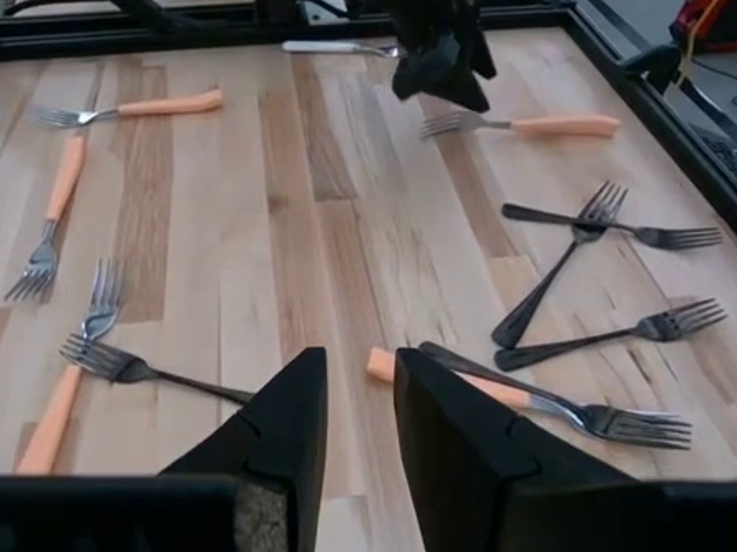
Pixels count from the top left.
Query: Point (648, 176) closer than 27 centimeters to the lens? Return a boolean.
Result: False
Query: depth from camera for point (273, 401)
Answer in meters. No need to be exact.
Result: Roughly 0.08 meters
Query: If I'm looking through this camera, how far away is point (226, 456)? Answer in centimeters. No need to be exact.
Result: Roughly 6 centimeters
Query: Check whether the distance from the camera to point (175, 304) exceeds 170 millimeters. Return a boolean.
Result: True
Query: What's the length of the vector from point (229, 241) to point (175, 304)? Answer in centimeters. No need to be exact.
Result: Roughly 8 centimeters
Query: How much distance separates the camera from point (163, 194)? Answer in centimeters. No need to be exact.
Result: Roughly 48 centimeters
